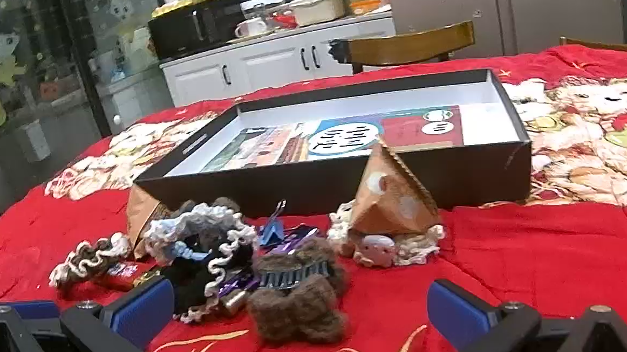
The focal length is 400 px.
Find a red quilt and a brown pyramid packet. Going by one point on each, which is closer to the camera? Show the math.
Red quilt: pixel (605, 251), depth ~ 17.5 cm
Brown pyramid packet: pixel (389, 192), depth ~ 21.3 cm
Comparison: 17.5 < 21.3
Answer: red quilt
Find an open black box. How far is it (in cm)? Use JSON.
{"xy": [513, 165], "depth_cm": 23.0}
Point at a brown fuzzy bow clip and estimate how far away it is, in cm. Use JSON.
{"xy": [298, 316], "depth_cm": 17.7}
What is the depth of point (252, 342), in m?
0.19
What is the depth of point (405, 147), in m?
0.35
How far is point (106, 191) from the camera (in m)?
0.47
